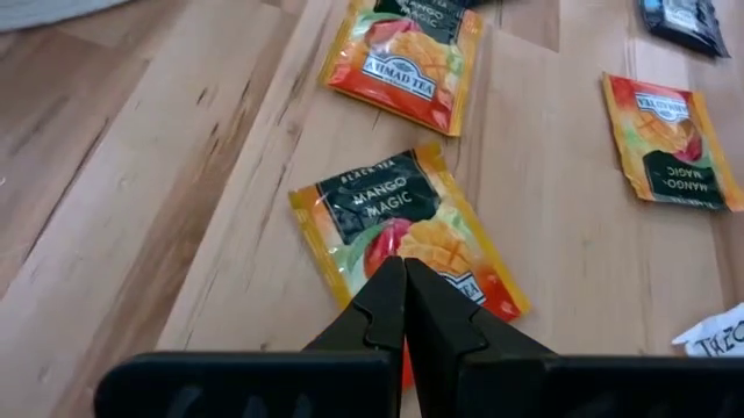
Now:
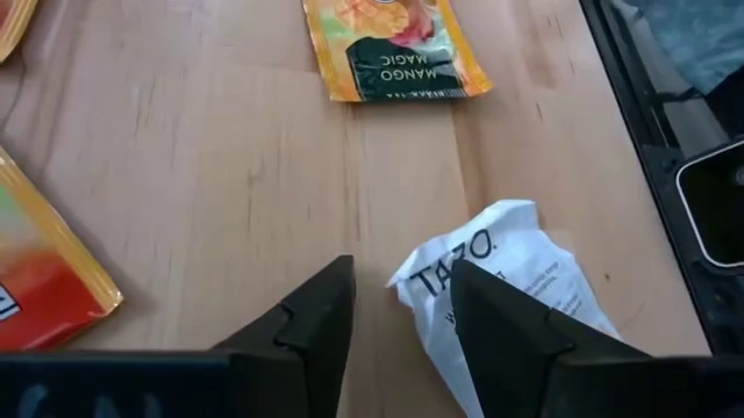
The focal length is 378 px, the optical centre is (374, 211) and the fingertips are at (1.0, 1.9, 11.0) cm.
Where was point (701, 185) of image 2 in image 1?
out of view
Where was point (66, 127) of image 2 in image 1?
[483, 181]
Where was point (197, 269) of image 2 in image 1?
[558, 298]
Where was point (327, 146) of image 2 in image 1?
[627, 228]
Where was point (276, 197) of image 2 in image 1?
[599, 259]
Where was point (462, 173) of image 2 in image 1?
[719, 274]
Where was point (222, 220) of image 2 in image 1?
[570, 267]
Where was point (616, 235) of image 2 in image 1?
out of view
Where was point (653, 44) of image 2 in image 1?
out of view
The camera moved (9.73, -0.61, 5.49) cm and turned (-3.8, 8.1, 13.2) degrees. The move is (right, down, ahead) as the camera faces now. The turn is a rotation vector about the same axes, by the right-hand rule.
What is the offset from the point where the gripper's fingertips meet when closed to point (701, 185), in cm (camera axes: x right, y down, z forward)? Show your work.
Match in image 1: out of view, so can't triangulate
Estimated depth ≈ 15.2 cm
Right of the camera ≈ 13.4 cm
Down from the camera ≈ -1.1 cm
From the fingertips = (right, down, depth) - fingertips = (13.4, -1.1, 15.2) - (1.0, 1.9, 11.0) = (12.4, -3.0, 4.2) cm
Would closing now pinch that exact spot? no
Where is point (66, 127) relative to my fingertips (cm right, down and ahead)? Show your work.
Match in image 1: (483, 181)
Lens distortion: small
With the camera's turn undone = (483, 181) rotated by (3.8, -8.1, -13.2) degrees = (416, 139)
Parallax in x = 416 - 66 = 350 px
Pixels from centre = 416 - 374 = 42 px
Depth = (focal length · move right - pixels from centre · move ahead) / parallax = (378 · 9.73 - 42 · 5.49) / 350 = (3677.94 - 230.58) / 350 = 3447.36 / 350 = 9.8 cm
Right of the camera ≈ -8.2 cm
Down from the camera ≈ -2.3 cm
From the fingertips = (right, down, depth) - fingertips = (-8.2, -2.3, 9.8) - (1.0, 1.9, 11.0) = (-9.2, -4.2, -1.2) cm
Would closing now pinch that exact spot? no
